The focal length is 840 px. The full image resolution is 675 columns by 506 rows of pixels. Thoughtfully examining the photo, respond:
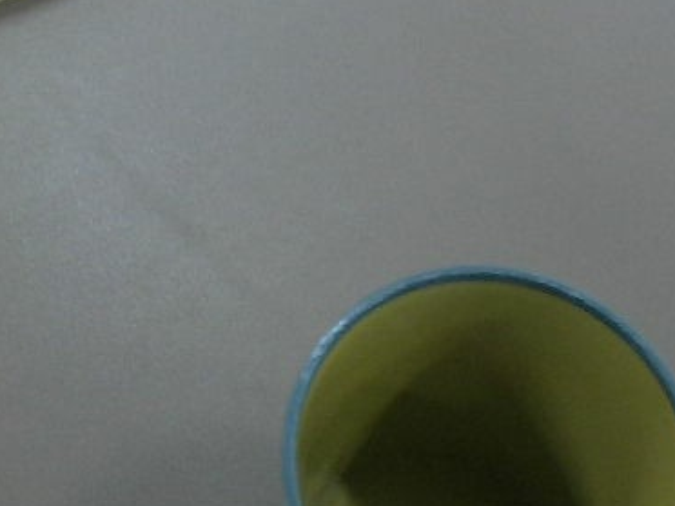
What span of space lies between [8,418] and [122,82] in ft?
0.456

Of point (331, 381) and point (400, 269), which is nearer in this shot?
point (331, 381)

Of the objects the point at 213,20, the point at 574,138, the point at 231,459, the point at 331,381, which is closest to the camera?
the point at 331,381

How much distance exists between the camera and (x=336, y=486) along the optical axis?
0.802 feet

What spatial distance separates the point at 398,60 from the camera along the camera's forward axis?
0.356 metres

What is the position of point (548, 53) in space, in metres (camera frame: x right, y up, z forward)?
(0.093, 0.088, 0.366)

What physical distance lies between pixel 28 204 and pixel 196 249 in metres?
0.059

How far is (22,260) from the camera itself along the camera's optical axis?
11.30 inches

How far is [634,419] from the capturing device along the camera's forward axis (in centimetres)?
17.8

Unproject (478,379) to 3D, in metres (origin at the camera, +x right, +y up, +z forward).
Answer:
(0.036, -0.032, 0.211)

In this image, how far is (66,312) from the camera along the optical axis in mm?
277

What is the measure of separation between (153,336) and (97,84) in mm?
113

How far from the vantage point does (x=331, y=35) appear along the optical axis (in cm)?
36.0

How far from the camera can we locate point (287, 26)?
1.184 feet

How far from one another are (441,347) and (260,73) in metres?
0.182

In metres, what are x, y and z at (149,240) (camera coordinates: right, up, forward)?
(-0.063, 0.004, 0.295)

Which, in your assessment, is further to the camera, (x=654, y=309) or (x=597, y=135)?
(x=597, y=135)

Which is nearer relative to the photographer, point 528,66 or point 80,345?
point 80,345

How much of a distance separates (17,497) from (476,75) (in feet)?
0.766

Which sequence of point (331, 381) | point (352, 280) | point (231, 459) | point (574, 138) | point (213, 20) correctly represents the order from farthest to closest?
point (213, 20), point (574, 138), point (352, 280), point (231, 459), point (331, 381)

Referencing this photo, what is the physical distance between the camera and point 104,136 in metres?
0.319

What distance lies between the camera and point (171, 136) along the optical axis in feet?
1.056
